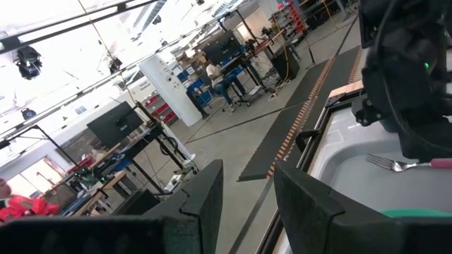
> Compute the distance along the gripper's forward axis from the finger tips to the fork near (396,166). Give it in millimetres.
About 283 mm.
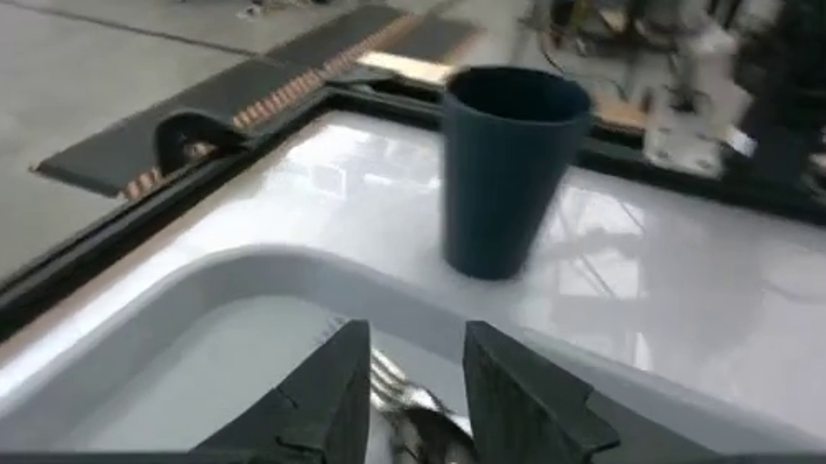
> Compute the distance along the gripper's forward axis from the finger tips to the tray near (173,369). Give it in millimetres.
About 121 mm.
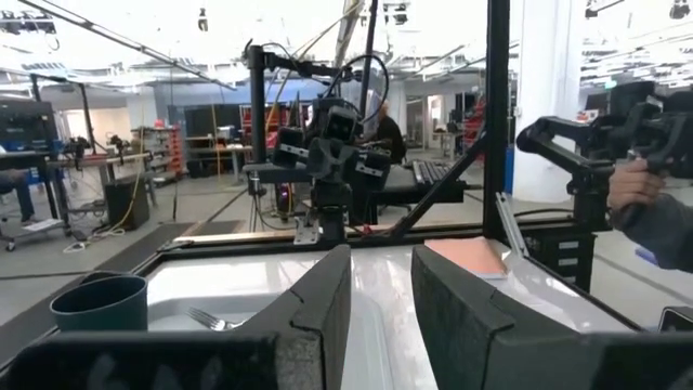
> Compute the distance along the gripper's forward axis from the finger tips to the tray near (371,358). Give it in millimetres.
About 191 mm.
